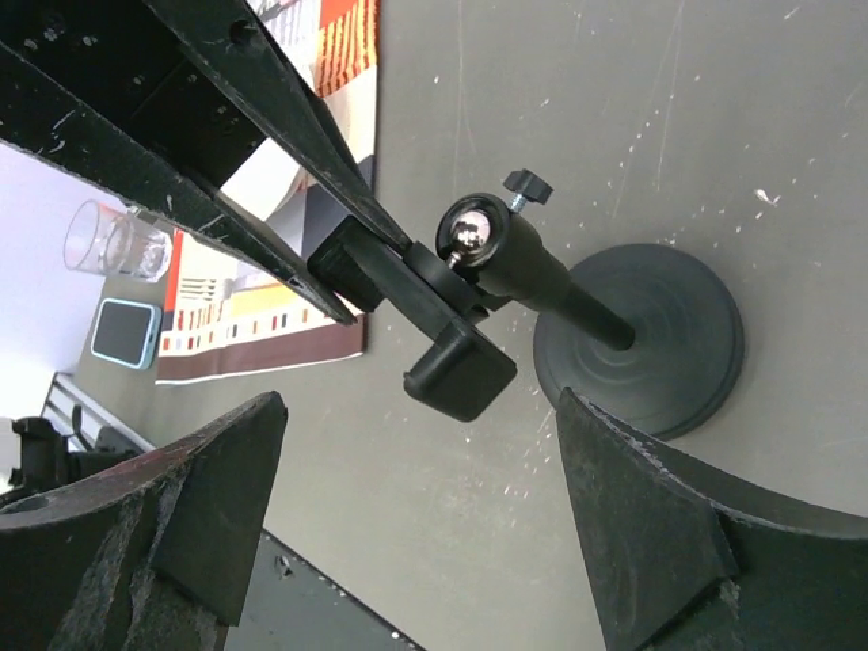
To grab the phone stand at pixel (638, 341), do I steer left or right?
From what I can see, right.
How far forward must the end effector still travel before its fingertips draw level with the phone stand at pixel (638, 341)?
Approximately 0.098 m.
